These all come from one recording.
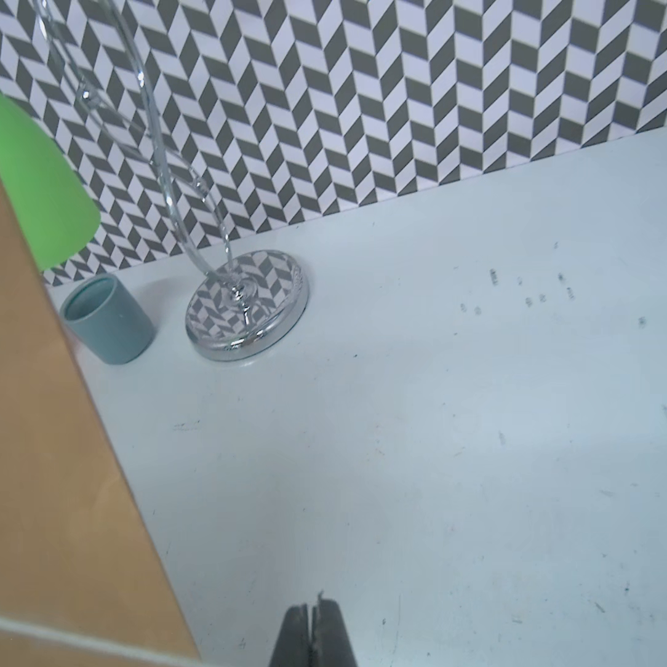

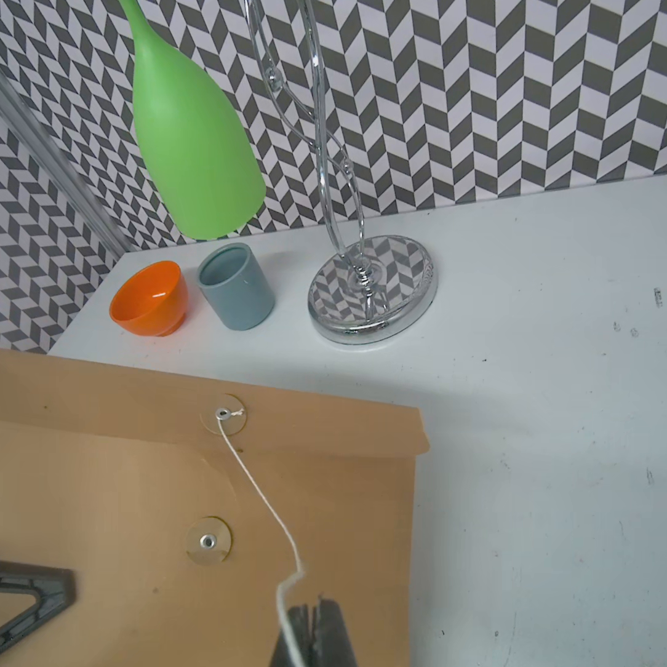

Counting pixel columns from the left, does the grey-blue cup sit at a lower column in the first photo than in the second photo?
Yes.

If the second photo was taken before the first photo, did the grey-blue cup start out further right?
Yes.

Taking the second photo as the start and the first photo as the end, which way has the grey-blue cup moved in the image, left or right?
Left.

